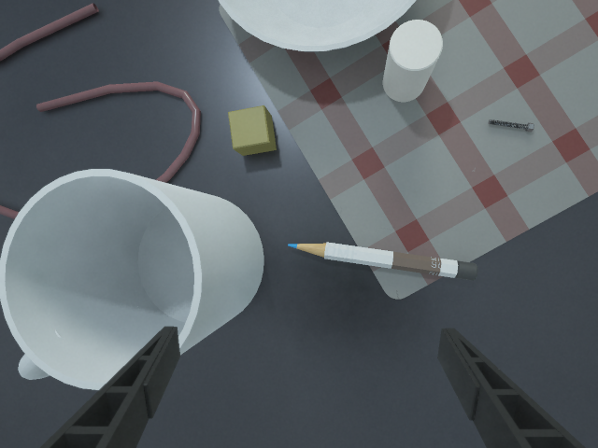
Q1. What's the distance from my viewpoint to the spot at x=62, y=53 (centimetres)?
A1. 28.1 cm

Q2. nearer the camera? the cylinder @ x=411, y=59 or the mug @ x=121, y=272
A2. the cylinder

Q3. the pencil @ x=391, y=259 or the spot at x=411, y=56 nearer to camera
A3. the spot at x=411, y=56

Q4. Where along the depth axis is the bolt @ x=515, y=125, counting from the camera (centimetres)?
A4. 23.3 cm

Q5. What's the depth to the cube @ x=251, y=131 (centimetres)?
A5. 23.7 cm

